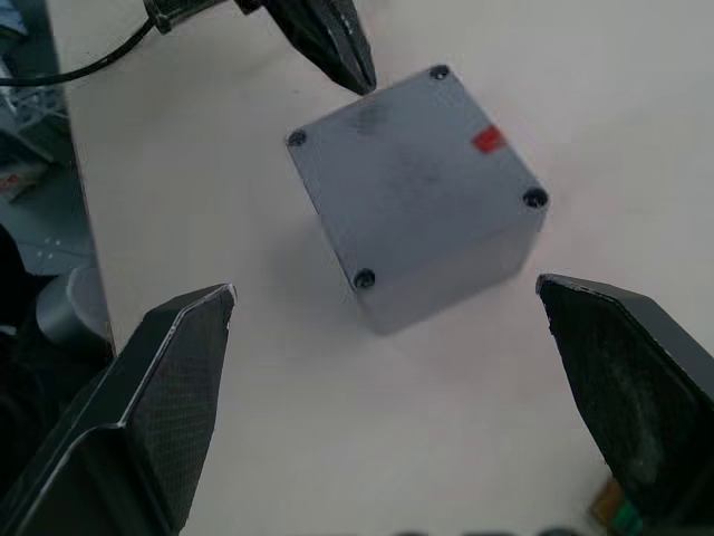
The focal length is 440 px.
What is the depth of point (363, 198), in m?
0.152
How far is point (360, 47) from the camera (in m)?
0.176
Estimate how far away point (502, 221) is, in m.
0.141
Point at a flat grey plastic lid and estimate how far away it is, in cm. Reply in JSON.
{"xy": [406, 172], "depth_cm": 15.4}
